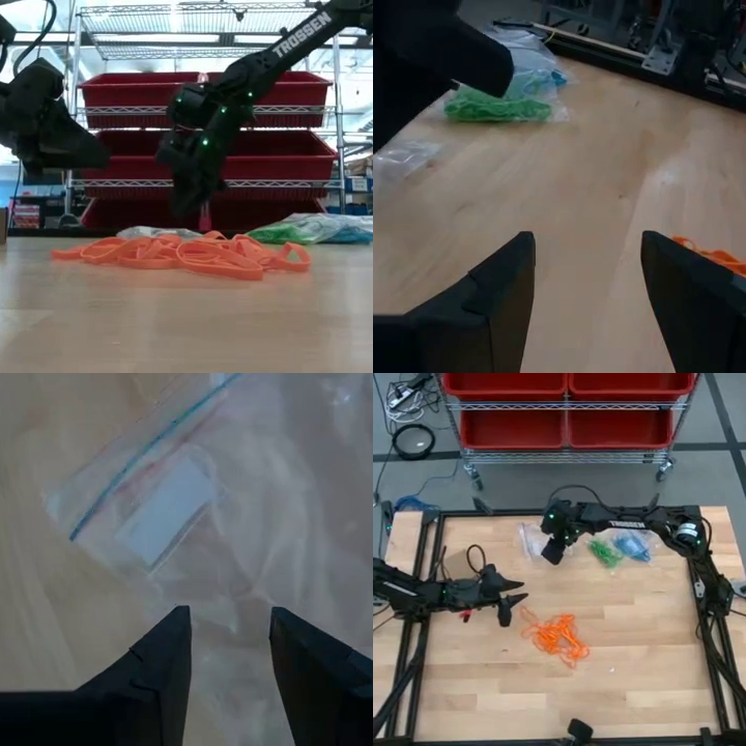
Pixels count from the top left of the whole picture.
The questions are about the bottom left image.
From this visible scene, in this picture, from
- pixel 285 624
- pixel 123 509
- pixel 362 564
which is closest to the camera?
pixel 285 624

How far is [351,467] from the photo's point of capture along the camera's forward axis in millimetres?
147

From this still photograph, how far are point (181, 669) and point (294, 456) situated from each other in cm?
11.4

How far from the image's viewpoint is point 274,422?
155mm

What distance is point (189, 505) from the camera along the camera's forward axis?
0.16 m

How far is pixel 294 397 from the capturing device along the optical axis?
0.16 meters

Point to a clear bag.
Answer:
[163, 488]

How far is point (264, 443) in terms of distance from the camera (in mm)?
155

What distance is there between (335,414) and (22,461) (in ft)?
0.51

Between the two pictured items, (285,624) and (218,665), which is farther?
(218,665)

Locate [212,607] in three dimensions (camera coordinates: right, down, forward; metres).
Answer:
(0.011, 0.021, 0.149)

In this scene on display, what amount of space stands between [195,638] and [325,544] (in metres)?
0.07

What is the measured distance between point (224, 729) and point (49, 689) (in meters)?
0.08

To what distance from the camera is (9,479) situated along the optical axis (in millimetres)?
173

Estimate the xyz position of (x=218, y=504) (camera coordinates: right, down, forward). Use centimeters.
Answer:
(1.5, -2.5, 15.5)

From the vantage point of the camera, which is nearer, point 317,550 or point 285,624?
point 285,624

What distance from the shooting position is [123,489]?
163mm

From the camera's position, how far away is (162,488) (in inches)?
6.29
